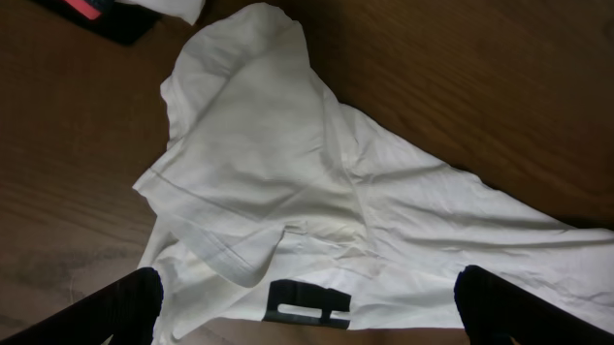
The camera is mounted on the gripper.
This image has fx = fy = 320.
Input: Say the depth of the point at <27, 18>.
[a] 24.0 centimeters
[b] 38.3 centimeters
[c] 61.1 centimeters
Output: [a] 24.0 centimeters
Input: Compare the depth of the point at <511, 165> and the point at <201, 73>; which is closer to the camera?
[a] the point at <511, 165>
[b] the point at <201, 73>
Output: [b] the point at <201, 73>
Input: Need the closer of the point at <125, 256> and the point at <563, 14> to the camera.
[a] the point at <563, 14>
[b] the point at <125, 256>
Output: [b] the point at <125, 256>
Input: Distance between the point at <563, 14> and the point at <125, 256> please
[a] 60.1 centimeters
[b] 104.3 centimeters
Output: [a] 60.1 centimeters
